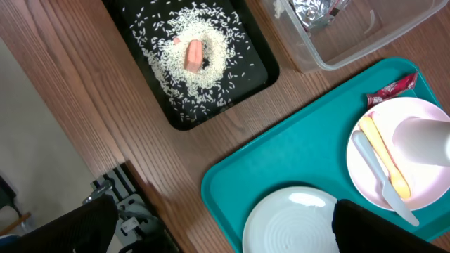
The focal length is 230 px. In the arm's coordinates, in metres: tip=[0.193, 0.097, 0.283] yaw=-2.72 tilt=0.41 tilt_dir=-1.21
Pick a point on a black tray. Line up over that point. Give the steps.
Black tray: at (260, 77)
Where the gripper would land: (220, 139)
Offset right in the picture: about 0.065 m
Offset up in the picture: about 0.103 m
Picture right, in the arm's axes = (cos(yaw), sin(yaw)) = (cos(-2.72), sin(-2.72)) = (-0.912, -0.409)
Picture up, in the arm's axes = (-sin(yaw), cos(yaw)) = (0.409, -0.912)
Move = offset right * picture right + offset up * picture up = 0.065 * (-0.912, -0.409) + 0.103 * (0.409, -0.912) = (-0.017, -0.121) m
Goal = tip + move = (0.193, 0.097) + (-0.017, -0.121) = (0.176, -0.024) m
Distance to move = sqrt((-0.017)^2 + (-0.121)^2) = 0.122 m
Already lined up (within 0.02 m)? 0.122 >= 0.02, so no
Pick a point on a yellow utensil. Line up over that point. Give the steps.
Yellow utensil: at (368, 126)
Where the gripper would land: (220, 139)
Offset right in the picture: about 0.239 m
Offset up in the picture: about 0.024 m
Picture right, in the arm's axes = (cos(yaw), sin(yaw)) = (cos(-2.72), sin(-2.72)) = (-0.912, -0.409)
Picture up, in the arm's axes = (-sin(yaw), cos(yaw)) = (0.409, -0.912)
Move = offset right * picture right + offset up * picture up = 0.239 * (-0.912, -0.409) + 0.024 * (0.409, -0.912) = (-0.208, -0.120) m
Goal = tip + move = (0.193, 0.097) + (-0.208, -0.120) = (-0.015, -0.023) m
Distance to move = sqrt((-0.208)^2 + (-0.120)^2) = 0.240 m
Already lined up (within 0.02 m)? 0.240 >= 0.02, so no
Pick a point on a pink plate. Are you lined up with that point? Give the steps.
Pink plate: at (427, 178)
Where the gripper would land: (220, 139)
Offset right in the picture: about 0.346 m
Offset up in the picture: about -0.062 m
Picture right, in the arm's axes = (cos(yaw), sin(yaw)) = (cos(-2.72), sin(-2.72)) = (-0.912, -0.409)
Picture up, in the arm's axes = (-sin(yaw), cos(yaw)) = (0.409, -0.912)
Move = offset right * picture right + offset up * picture up = 0.346 * (-0.912, -0.409) + (-0.062) * (0.409, -0.912) = (-0.341, -0.085) m
Goal = tip + move = (0.193, 0.097) + (-0.341, -0.085) = (-0.148, 0.012) m
Distance to move = sqrt((-0.341)^2 + (-0.085)^2) = 0.351 m
Lined up (within 0.02 m)? 0.351 >= 0.02, so no
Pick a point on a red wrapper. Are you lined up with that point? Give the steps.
Red wrapper: at (405, 84)
Where the gripper would land: (220, 139)
Offset right in the picture: about 0.299 m
Offset up in the picture: about 0.092 m
Picture right, in the arm's axes = (cos(yaw), sin(yaw)) = (cos(-2.72), sin(-2.72)) = (-0.912, -0.409)
Picture up, in the arm's axes = (-sin(yaw), cos(yaw)) = (0.409, -0.912)
Move = offset right * picture right + offset up * picture up = 0.299 * (-0.912, -0.409) + 0.092 * (0.409, -0.912) = (-0.235, -0.206) m
Goal = tip + move = (0.193, 0.097) + (-0.235, -0.206) = (-0.042, -0.109) m
Distance to move = sqrt((-0.235)^2 + (-0.206)^2) = 0.313 m
Lined up (within 0.02 m)? 0.313 >= 0.02, so no
